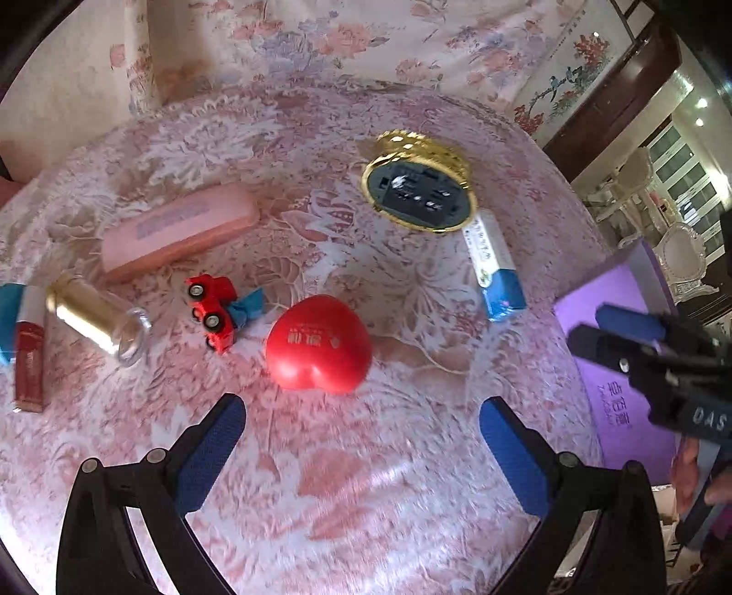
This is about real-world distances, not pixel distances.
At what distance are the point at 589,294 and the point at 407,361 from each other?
21.6cm

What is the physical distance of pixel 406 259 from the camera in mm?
246

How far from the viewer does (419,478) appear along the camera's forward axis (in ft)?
0.600

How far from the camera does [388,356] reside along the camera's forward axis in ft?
0.691

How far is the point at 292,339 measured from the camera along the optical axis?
160 mm

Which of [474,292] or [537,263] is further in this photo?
[537,263]

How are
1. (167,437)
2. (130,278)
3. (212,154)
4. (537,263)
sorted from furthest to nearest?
(537,263), (212,154), (130,278), (167,437)

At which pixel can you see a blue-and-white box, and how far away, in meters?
[496, 268], 0.234 meters

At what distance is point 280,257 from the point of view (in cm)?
22.0

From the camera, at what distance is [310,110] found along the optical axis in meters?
0.305

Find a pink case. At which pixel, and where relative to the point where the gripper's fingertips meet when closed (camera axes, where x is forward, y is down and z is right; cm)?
[179,228], offset (4.7, -10.1, -14.1)

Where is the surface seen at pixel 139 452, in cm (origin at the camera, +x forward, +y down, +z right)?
(14.0, 10.2, -16.4)

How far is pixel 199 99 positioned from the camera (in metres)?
0.276

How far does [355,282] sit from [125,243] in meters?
0.198

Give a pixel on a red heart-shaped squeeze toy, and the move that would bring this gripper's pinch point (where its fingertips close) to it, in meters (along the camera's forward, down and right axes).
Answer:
(320, 343), offset (0.030, -0.018, -0.024)

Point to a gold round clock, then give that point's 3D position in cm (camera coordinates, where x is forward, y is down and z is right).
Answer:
(419,182), at (21.2, -10.9, 4.8)

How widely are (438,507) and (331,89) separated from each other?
21.47 inches

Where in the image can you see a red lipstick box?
(30, 361)

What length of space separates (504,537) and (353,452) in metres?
0.179

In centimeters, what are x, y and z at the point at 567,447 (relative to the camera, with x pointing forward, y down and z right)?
(22.3, 14.6, 22.6)

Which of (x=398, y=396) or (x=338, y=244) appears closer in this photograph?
(x=398, y=396)

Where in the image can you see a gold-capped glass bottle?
[98, 317]

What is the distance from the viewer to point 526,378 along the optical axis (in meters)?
0.237
